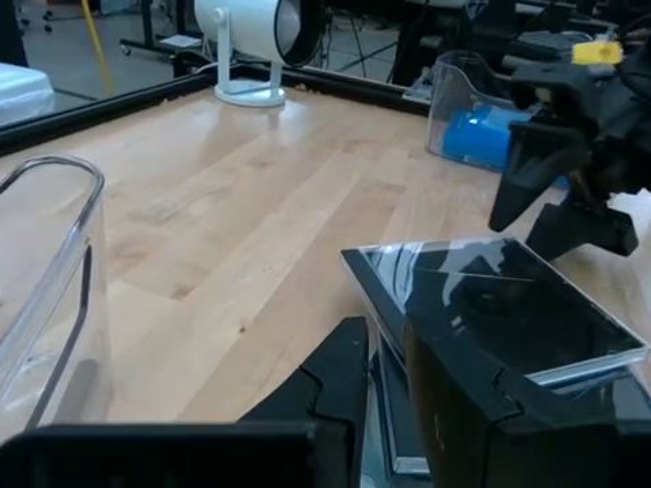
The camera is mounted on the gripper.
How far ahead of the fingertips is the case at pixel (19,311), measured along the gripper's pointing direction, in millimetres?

around 124 millimetres

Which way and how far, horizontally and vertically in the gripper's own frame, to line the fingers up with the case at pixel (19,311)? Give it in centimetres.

left: 19.5 centimetres, then down: 6.3 centimetres

